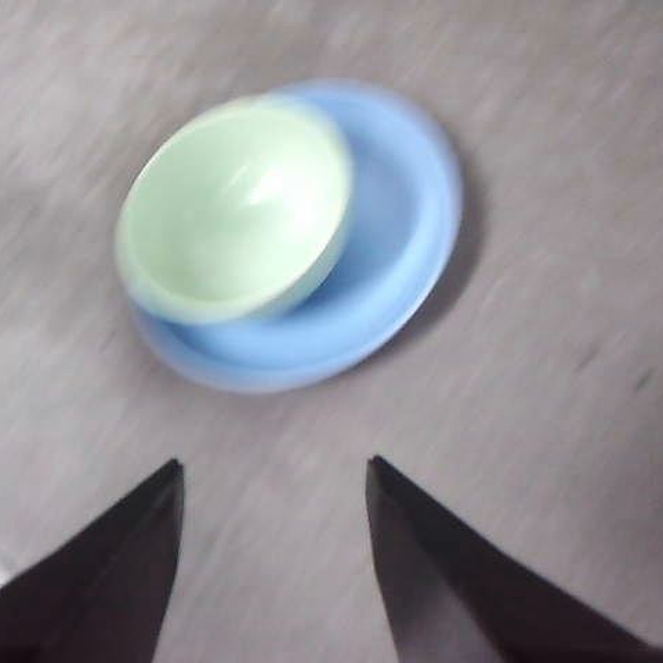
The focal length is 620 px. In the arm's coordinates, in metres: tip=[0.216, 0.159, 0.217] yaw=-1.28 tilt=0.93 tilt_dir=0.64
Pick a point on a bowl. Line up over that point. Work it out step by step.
Bowl: pixel (235, 206)
Where the gripper would land: (453, 581)
Gap right in the picture: about -0.104 m
Gap up in the picture: about 0.226 m
Picture right, in the arm's axes = (cos(yaw), sin(yaw)) = (cos(-1.28), sin(-1.28)) = (0.287, -0.958)
Picture up, in the arm's axes = (-sin(yaw), cos(yaw)) = (0.958, 0.287)
Move = gap right * picture right + gap up * picture up = -0.104 * (0.287, -0.958) + 0.226 * (0.958, 0.287) = (0.187, 0.164) m
Goal = tip + move = (0.216, 0.159) + (0.187, 0.164) = (0.403, 0.323) m
Distance to move = sqrt(0.187^2 + 0.164^2) = 0.249 m
Lined up already (within 0.02 m)? 0.249 >= 0.02, so no
